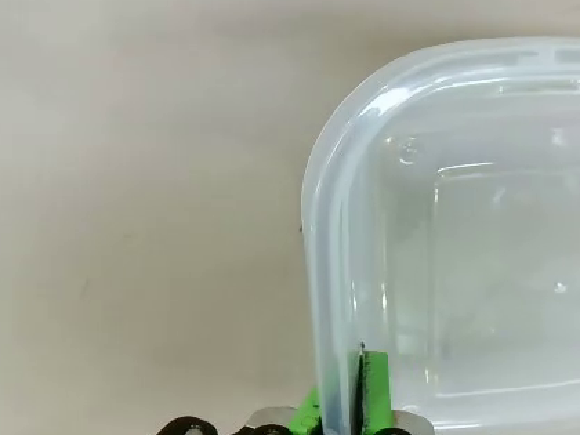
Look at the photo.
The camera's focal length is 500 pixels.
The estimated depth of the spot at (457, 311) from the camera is 209mm.
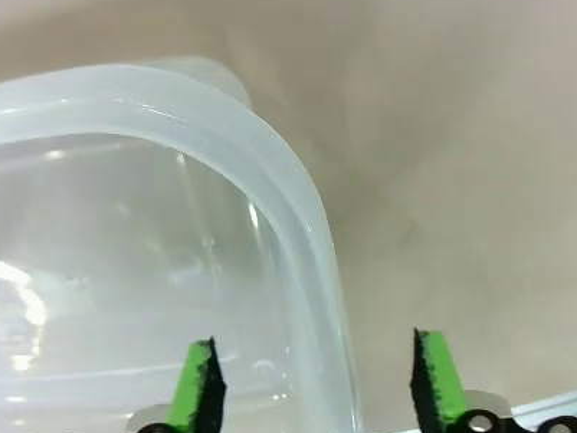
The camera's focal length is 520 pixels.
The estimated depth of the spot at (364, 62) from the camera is 167mm.
